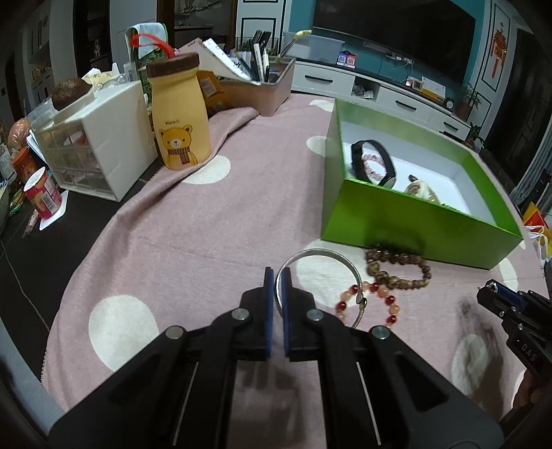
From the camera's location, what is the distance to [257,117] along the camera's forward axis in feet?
1.174

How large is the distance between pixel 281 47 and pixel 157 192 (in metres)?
1.892

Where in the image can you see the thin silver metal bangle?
(321, 280)

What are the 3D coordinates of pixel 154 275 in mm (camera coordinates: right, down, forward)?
(-104, 48, 154)

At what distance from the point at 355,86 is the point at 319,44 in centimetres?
49.8

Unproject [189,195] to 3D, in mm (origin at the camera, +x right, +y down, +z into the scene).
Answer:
(-94, -26, 216)

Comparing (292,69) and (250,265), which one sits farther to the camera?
(292,69)

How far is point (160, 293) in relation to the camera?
146 mm

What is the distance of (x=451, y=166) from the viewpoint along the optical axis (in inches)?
11.27

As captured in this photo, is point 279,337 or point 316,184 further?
point 316,184

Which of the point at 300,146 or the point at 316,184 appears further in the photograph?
the point at 300,146

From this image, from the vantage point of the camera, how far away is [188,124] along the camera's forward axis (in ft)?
0.686

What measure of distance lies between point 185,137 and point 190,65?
84 millimetres

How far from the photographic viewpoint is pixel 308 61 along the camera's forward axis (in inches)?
53.77

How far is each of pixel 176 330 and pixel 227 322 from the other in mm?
21

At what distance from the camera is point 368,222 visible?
164 millimetres

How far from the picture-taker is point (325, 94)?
157.5cm

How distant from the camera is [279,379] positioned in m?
0.115
